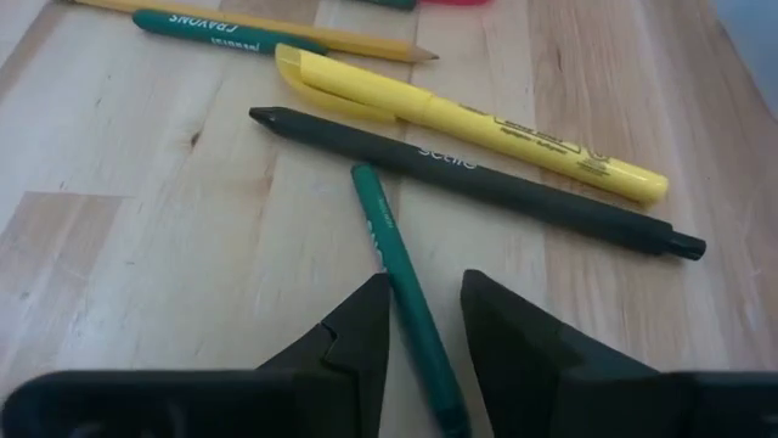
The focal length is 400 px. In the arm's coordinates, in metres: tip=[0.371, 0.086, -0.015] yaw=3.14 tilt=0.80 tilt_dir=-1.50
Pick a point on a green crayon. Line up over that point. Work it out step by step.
Green crayon: pixel (383, 231)
Where the gripper would land: (428, 288)
Gap right in the picture ≈ -0.013 m
Gap up in the picture ≈ 0.017 m
Picture right, in the arm's axes = (cos(yaw), sin(yaw)) = (cos(3.14), sin(3.14)) = (-1.000, 0.002)
Picture up, in the arm's axes = (-sin(yaw), cos(yaw)) = (-0.002, -1.000)
Move = gap right × picture right + gap up × picture up = -0.013 × (-1.000, 0.002) + 0.017 × (-0.002, -1.000) = (0.013, -0.017) m
Goal = tip + move = (0.371, 0.086) + (0.013, -0.017) = (0.384, 0.069) m
Distance to move = √(0.013² + (-0.017)²) = 0.021 m
Lined up to begin with (within 0.02 m)? 0.021 ≥ 0.02, so no
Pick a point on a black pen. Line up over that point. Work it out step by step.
Black pen: pixel (488, 189)
Where the gripper would land: (428, 288)
Gap right in the picture ≈ 0.019 m
Gap up in the picture ≈ 0.029 m
Picture right, in the arm's axes = (cos(yaw), sin(yaw)) = (cos(3.14), sin(3.14)) = (-1.000, 0.002)
Picture up, in the arm's axes = (-sin(yaw), cos(yaw)) = (-0.002, -1.000)
Move = gap right × picture right + gap up × picture up = 0.019 × (-1.000, 0.002) + 0.029 × (-0.002, -1.000) = (-0.019, -0.029) m
Goal = tip + move = (0.371, 0.086) + (-0.019, -0.029) = (0.352, 0.057) m
Distance to move = √((-0.019)² + (-0.029)²) = 0.035 m
Lined up to begin with (within 0.02 m)? 0.035 ≥ 0.02, so no
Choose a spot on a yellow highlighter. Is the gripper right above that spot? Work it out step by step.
Yellow highlighter: pixel (488, 122)
Where the gripper would land: (428, 288)
Gap right in the picture ≈ 0.021 m
Gap up in the picture ≈ 0.052 m
Picture right, in the arm's axes = (cos(yaw), sin(yaw)) = (cos(3.14), sin(3.14)) = (-1.000, 0.002)
Picture up, in the arm's axes = (-sin(yaw), cos(yaw)) = (-0.002, -1.000)
Move = gap right × picture right + gap up × picture up = 0.021 × (-1.000, 0.002) + 0.052 × (-0.002, -1.000) = (-0.021, -0.052) m
Goal = tip + move = (0.371, 0.086) + (-0.021, -0.052) = (0.350, 0.034) m
Distance to move = √((-0.021)² + (-0.052)²) = 0.056 m
Lined up (within 0.02 m)? 0.056 ≥ 0.02, so no
